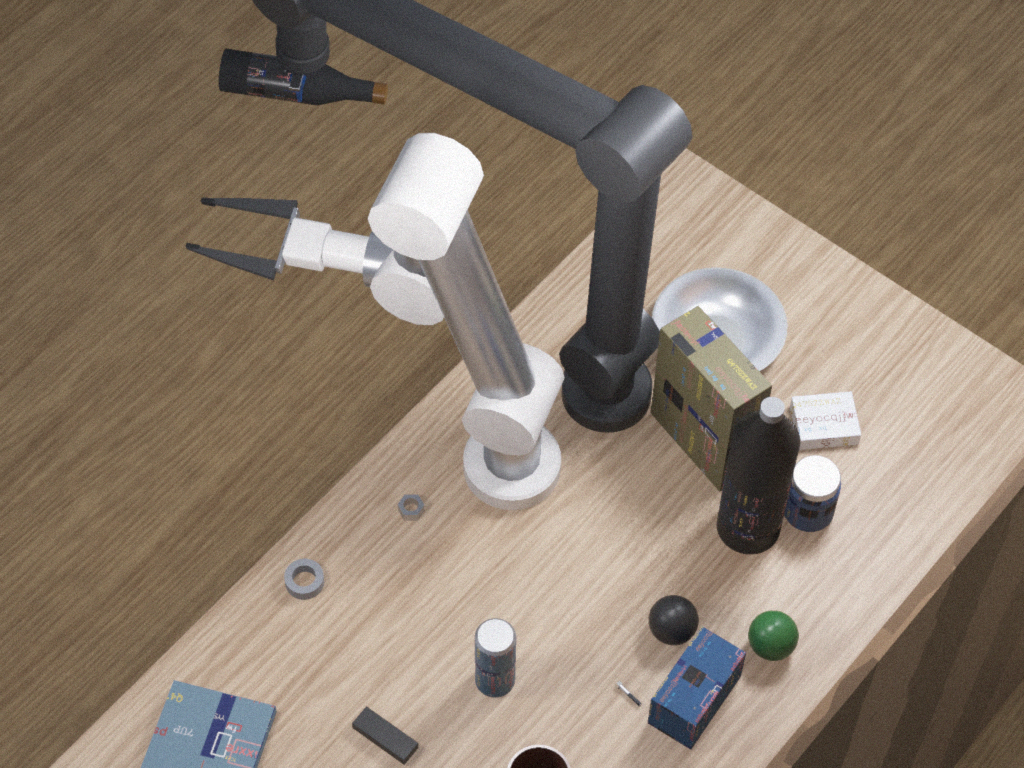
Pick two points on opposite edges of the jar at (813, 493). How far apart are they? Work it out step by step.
Real size: about 6.4 cm
Edges: (790, 488), (837, 499)
Size in pixels = sqrt((837 - 790)^2 + (499 - 488)^2) = 48 px
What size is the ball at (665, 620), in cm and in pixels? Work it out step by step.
Real size: about 6.5 cm
Edges: (648, 620), (698, 620)
Size in pixels = 698 - 648 = 50 px
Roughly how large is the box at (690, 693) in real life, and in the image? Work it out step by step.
Real size: about 14.4 cm
Edges: (664, 733), (727, 641)
Size in pixels = sqrt((727 - 664)^2 + (733 - 641)^2) = 112 px
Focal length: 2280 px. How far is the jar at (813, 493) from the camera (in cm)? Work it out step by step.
Distance = focal length * real size / size in pixels = 2280 * 6.4 / 48 = 304.0 cm
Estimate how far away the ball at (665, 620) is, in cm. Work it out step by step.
Distance = focal length * real size / size in pixels = 2280 * 6.5 / 50 = 296.4 cm
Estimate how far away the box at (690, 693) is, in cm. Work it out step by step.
Distance = focal length * real size / size in pixels = 2280 * 14.4 / 112 = 293.1 cm
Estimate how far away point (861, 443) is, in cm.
320.2
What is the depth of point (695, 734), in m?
2.92
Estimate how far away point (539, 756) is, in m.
2.86
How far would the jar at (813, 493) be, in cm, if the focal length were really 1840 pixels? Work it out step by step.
Distance = focal length * real size / size in pixels = 1840 * 6.4 / 48 = 245.3 cm
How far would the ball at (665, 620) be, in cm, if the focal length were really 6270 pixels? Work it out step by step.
Distance = focal length * real size / size in pixels = 6270 * 6.5 / 50 = 815.1 cm
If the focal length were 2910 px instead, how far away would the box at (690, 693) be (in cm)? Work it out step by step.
Distance = focal length * real size / size in pixels = 2910 * 14.4 / 112 = 374.1 cm
